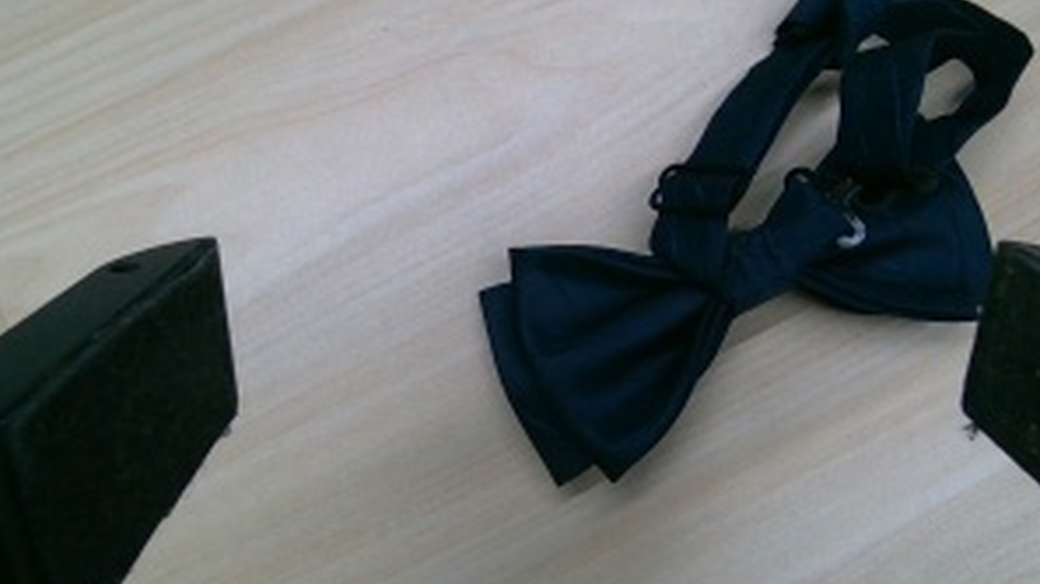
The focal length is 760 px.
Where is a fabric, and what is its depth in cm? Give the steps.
Pixel: (604, 319)
Edges: (547, 463), (1020, 32)
Apparent size = √((1020 − 547)² + (463 − 32)²) = 640 px
Real size ≈ 14.7 cm
Distance = focal length × real size / apparent size = 760 × 14.7 / 640 = 17.5 cm
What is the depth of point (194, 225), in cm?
19.4
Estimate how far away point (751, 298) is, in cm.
17.0
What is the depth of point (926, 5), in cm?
17.8
